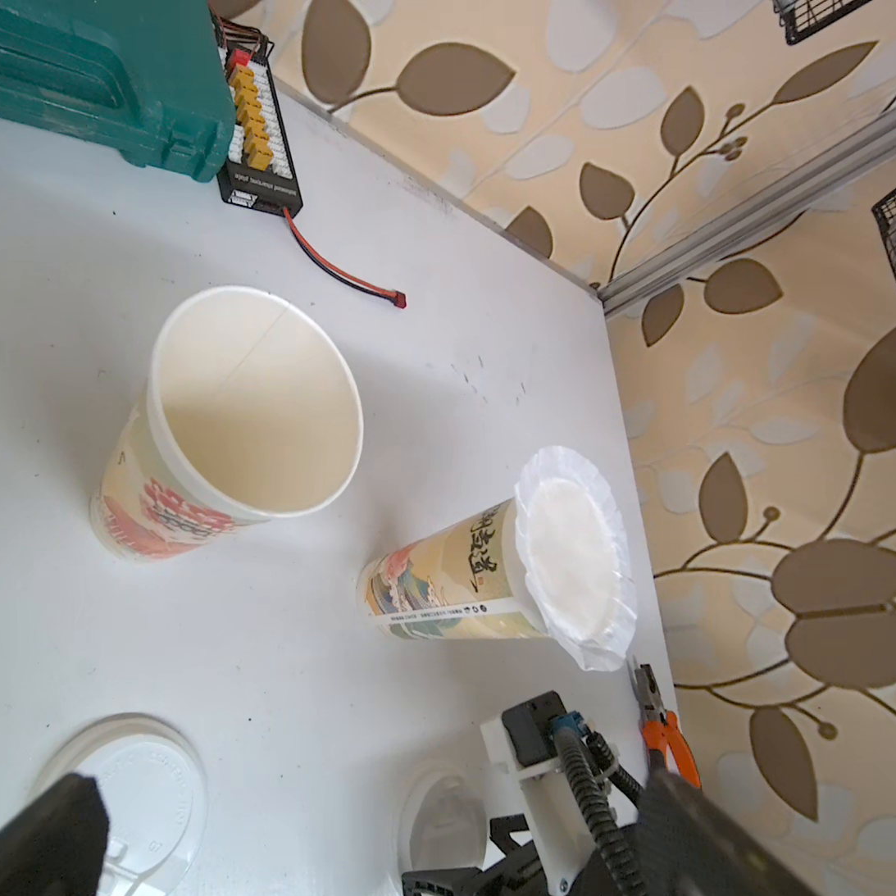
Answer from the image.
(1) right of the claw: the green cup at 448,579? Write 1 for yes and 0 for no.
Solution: 1
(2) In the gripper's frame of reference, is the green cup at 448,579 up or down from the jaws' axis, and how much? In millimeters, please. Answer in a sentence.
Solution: For the arm to point straight at the green cup at 448,579, its up/down shift in the gripper's frame is 105 mm down.
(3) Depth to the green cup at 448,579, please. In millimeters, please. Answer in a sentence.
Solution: From where the picture was taken, the green cup at 448,579 is about 329 mm away.
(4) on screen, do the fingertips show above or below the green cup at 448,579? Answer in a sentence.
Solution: In the shot, the fingertips are below the green cup at 448,579.
